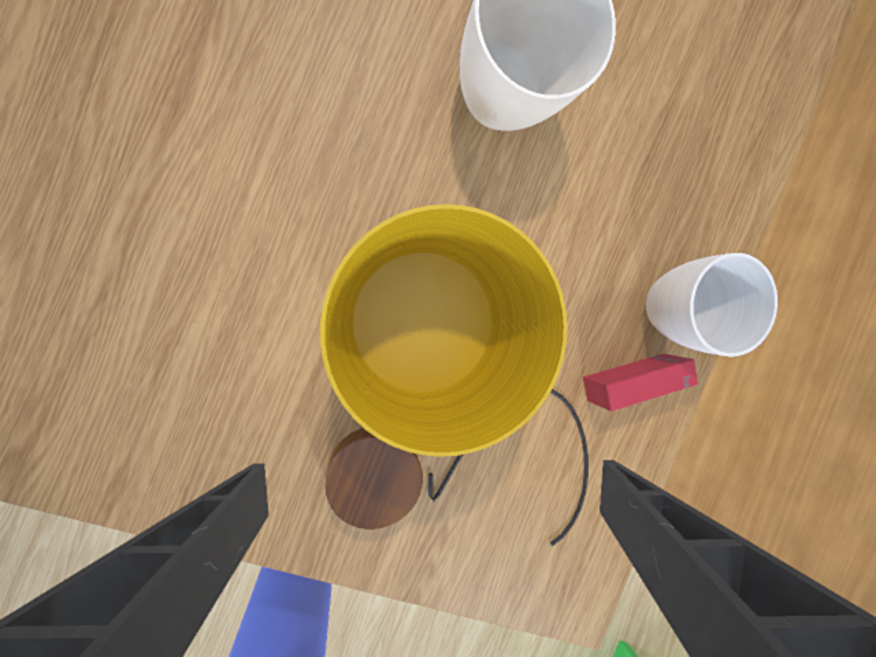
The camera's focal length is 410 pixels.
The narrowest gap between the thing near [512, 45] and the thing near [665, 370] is 17.2 centimeters.
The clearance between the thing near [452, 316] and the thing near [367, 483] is 2.1 centimeters.
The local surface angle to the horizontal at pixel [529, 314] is 83 deg.
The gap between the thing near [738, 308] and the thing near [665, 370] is 0.7 centimeters.
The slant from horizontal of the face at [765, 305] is 89 deg.
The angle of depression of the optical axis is 78 deg.
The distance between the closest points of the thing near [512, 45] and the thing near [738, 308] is 13.0 centimeters.
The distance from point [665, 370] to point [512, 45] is 24.0 centimeters.
